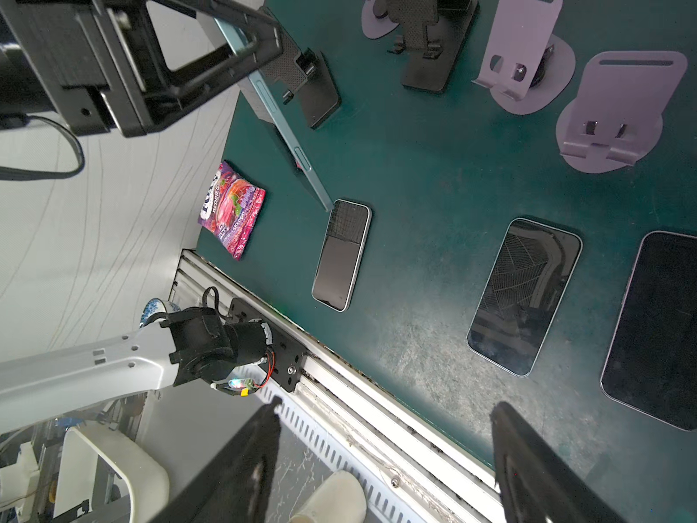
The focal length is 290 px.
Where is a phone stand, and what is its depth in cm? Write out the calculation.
Pixel: (610, 126)
Edge pixels: (592, 173), (638, 51)
Size in pixels = √((638 − 592)² + (173 − 51)²) = 130 px
Physical size ≈ 11.5 cm
Depth = focal length × physical size / size in pixels = 290 × 11.5 / 130 = 25.7 cm
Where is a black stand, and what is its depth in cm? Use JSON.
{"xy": [447, 29], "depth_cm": 38.2}
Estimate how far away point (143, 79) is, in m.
0.129
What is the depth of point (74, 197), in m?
0.494
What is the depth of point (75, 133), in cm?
13.0
